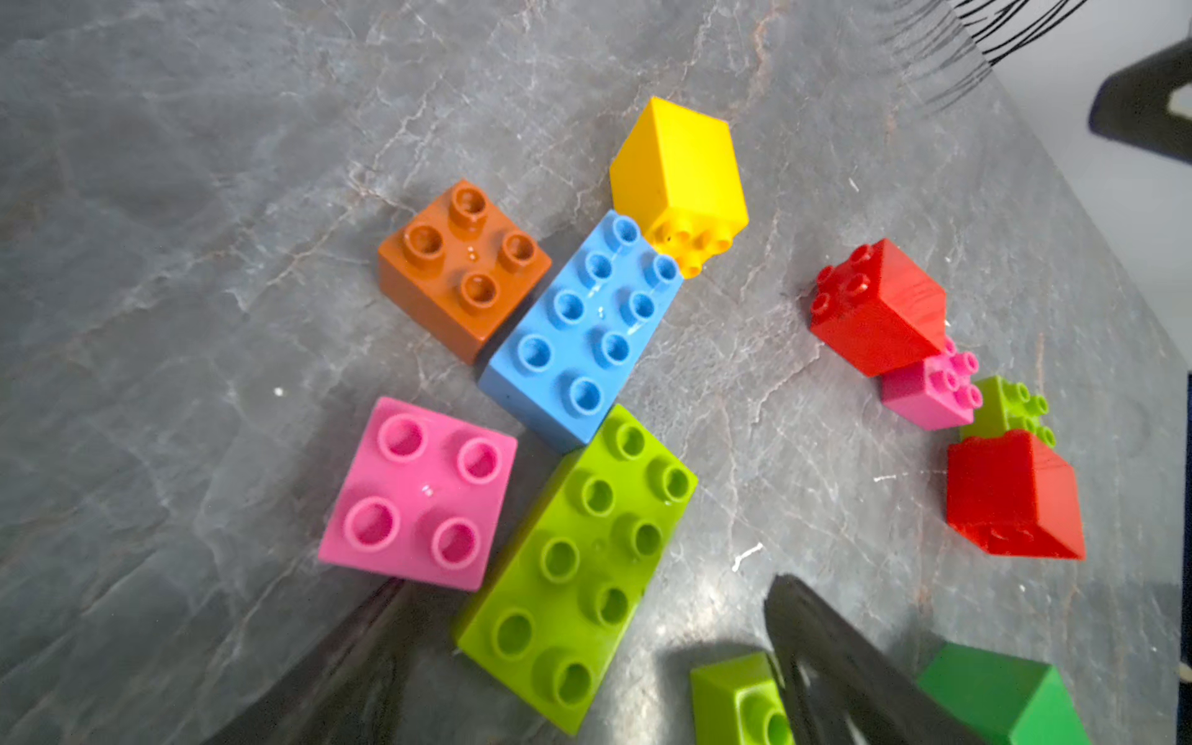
In this wrist-camera image, is the yellow brick at column 672, row 172 closer to the camera than the pink brick at column 411, row 526 or farther from it? Answer: Farther
Horizontal direction for moving the pink brick at column 411, row 526 to the yellow brick at column 672, row 172? (left/right) Answer: Right
As seen in the frame, should the pink brick at column 411, row 526 be carried up or down to reach the blue brick at column 556, row 374? Answer: Up
With respect to the lego at column 540, row 627, does the blue brick at column 556, row 374 appear down or up in the frame? Answer: Up
If the robot picked up the pink brick at column 411, row 526 and carried it over to the yellow brick at column 672, row 172, would it move up or down in the image? Answer: Up
Does the pink brick at column 411, row 526 span less than 8 cm in width? Return a boolean. Answer: True
